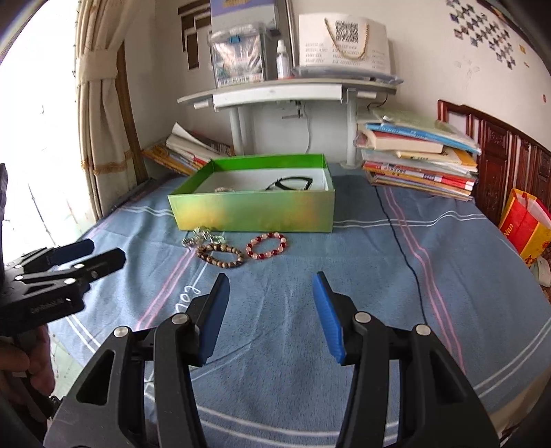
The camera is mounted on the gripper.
Measured point to point, the small white desk at (286, 92) and the point at (169, 114) are 55.0 cm apart.
The scene depth at the small white desk at (286, 92) is 32.7 cm.
In camera coordinates, the point at (296, 276) has a depth of 26.2 cm.
Comparing the point at (169, 114) with the point at (227, 185), the object at greater depth is the point at (169, 114).
